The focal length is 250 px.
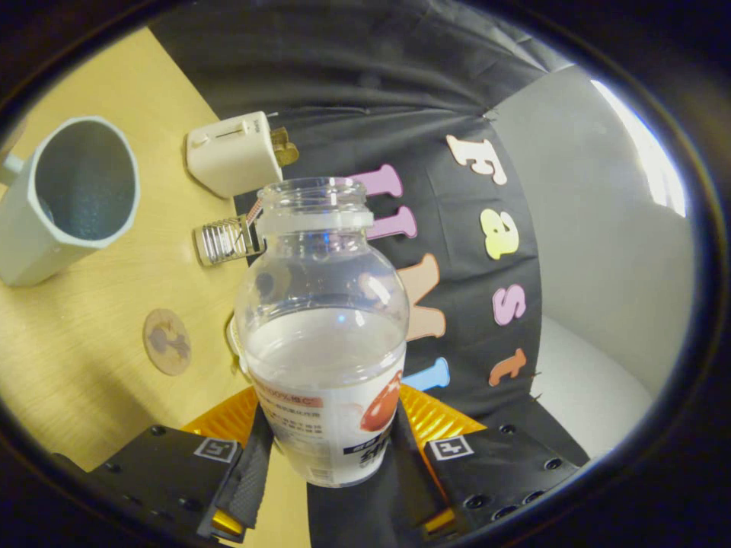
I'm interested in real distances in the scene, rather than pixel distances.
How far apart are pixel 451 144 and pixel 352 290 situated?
1.234 meters

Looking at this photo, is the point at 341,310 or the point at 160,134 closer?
the point at 341,310

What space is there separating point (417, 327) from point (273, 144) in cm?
81.3

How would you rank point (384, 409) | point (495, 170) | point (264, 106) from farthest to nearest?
1. point (495, 170)
2. point (264, 106)
3. point (384, 409)

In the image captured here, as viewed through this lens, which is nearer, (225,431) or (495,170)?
(225,431)

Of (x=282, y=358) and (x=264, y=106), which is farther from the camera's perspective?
(x=264, y=106)

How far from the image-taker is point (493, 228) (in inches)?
41.17

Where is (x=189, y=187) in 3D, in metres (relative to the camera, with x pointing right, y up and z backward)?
(-0.321, 0.192, -0.354)

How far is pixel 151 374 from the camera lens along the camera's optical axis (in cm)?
15.1

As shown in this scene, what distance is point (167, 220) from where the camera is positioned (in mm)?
266

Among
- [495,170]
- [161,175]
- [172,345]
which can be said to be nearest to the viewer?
[172,345]

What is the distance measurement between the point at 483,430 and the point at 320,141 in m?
1.010

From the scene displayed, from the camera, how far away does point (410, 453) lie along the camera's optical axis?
0.227 ft

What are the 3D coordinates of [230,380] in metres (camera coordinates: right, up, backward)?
(-0.208, -0.193, -0.316)

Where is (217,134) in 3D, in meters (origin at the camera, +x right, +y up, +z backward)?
(-0.239, 0.279, -0.303)

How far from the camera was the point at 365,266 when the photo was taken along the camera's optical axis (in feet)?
0.279

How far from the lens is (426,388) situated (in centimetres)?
90.2

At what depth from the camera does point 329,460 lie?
0.084 meters

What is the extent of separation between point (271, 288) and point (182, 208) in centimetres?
38.7

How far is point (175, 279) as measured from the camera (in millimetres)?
261

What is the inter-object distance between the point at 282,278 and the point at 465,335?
105.3cm

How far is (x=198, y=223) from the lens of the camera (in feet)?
1.221

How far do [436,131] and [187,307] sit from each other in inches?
48.49
